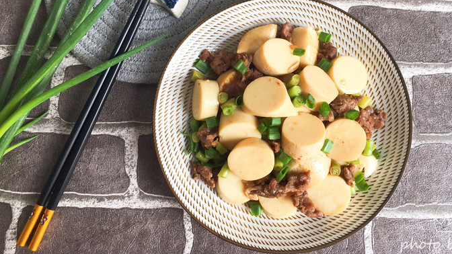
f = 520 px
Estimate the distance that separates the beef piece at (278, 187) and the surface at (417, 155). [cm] The distance separating the beef piece at (278, 187) and the surface at (417, 155) is roughly 13.7 cm.
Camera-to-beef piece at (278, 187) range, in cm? The range from the camera to the beef piece at (278, 187) is 38.9 cm.
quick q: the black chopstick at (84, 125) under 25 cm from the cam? No
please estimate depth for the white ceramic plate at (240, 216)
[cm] The depth of the white ceramic plate at (240, 216) is 41.2 cm.
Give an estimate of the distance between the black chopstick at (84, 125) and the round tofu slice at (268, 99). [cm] The distance from the black chopstick at (84, 125) to the round tofu slice at (268, 99) is 14.4 cm.
